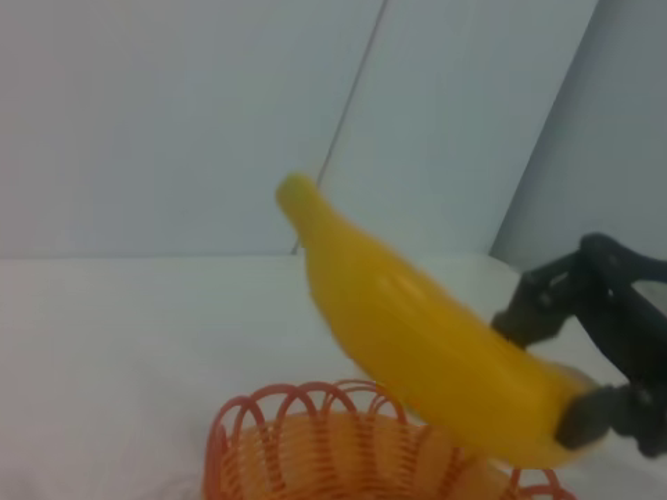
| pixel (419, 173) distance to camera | 31.2 inches. |
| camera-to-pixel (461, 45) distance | 28.8 inches. |
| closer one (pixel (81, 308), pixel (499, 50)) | Pixel (81, 308). |
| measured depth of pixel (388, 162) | 29.4 inches. |
